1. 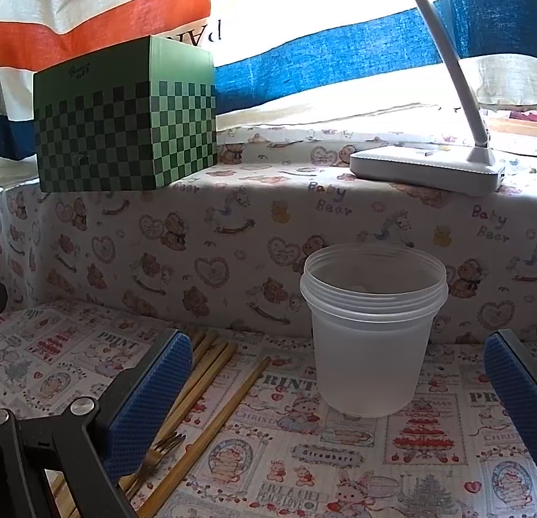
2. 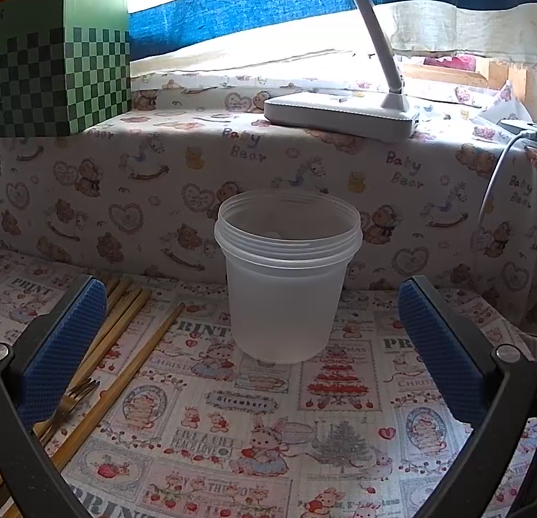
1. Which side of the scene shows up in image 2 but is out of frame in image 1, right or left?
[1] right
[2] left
1
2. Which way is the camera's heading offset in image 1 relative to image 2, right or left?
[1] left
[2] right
1
